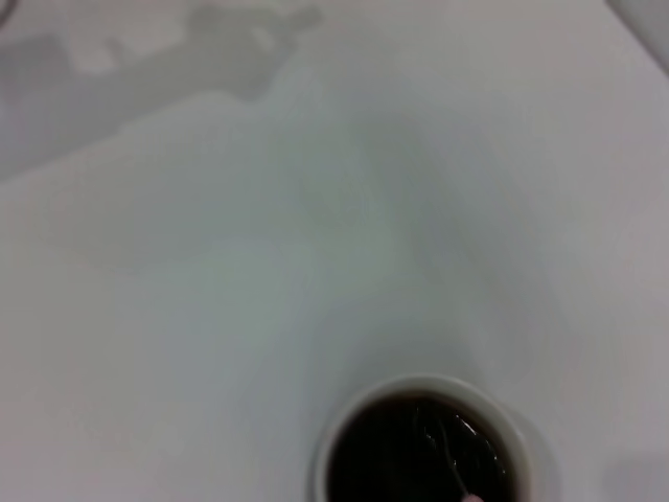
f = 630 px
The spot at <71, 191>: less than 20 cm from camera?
Nope.

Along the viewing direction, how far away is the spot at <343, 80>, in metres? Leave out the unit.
0.415

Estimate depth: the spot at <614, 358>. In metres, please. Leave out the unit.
0.334

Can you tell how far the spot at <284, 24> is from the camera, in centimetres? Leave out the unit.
43.7

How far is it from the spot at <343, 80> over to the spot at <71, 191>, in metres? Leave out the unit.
0.182

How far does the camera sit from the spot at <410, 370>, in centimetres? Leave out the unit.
32.8

